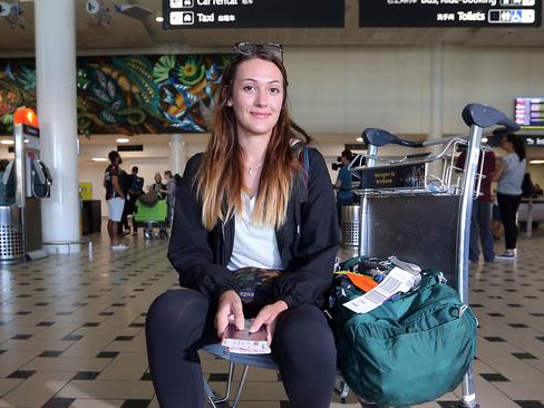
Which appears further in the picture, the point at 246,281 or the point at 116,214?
the point at 116,214

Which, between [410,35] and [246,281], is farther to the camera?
[410,35]

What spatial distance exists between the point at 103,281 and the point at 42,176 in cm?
249

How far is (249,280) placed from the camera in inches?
56.4

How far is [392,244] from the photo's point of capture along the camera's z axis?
1.97 meters

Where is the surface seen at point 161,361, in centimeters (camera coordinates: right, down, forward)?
(-28, 40, 123)

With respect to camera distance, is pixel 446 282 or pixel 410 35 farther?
pixel 410 35

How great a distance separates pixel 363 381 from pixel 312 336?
171mm

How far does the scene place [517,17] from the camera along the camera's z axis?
19.7ft

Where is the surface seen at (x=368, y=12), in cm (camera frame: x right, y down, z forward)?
(118, -235, 598)

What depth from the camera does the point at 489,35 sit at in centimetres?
1313

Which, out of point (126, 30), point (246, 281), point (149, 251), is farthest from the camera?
point (126, 30)

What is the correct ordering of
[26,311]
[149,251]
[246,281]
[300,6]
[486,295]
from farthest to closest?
1. [149,251]
2. [300,6]
3. [486,295]
4. [26,311]
5. [246,281]

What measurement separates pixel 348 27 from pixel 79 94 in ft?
25.1

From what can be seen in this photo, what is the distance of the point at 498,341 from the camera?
3.14m

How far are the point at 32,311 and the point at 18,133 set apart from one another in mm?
3518

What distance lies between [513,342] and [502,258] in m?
4.25

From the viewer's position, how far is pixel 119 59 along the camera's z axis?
1374 cm

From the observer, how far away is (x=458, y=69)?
14.5 meters

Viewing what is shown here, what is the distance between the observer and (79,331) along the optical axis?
328 centimetres

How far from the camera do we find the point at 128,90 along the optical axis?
13.8 metres

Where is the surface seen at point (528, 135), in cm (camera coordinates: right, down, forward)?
(770, -206, 1466)

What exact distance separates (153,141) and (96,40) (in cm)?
414
